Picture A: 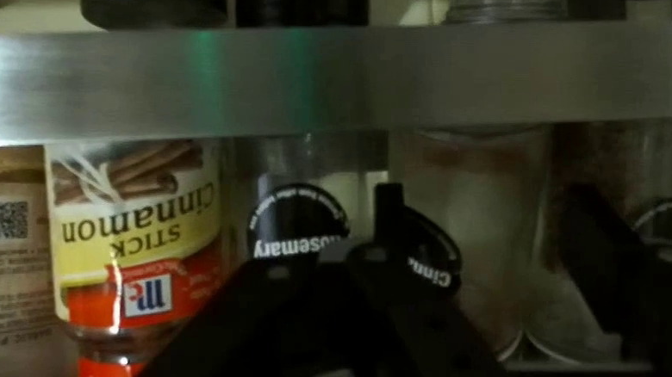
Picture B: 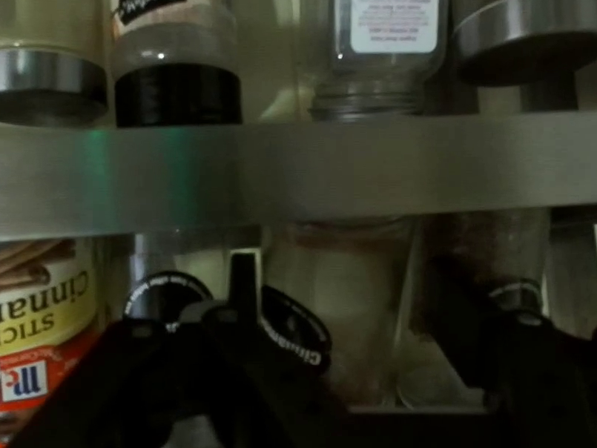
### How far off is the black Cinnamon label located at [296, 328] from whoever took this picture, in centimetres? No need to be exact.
~15 cm

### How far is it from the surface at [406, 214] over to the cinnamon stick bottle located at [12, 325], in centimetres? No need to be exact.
~10 cm

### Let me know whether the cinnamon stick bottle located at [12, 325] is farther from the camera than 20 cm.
no

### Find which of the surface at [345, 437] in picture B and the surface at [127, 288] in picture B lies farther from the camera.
the surface at [127, 288] in picture B

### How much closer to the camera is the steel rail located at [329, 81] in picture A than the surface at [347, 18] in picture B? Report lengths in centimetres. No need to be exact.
4 cm

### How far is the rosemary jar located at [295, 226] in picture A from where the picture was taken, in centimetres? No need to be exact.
~17 cm

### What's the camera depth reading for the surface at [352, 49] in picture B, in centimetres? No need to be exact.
~18 cm

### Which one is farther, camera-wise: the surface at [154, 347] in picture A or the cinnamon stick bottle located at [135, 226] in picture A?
the cinnamon stick bottle located at [135, 226] in picture A

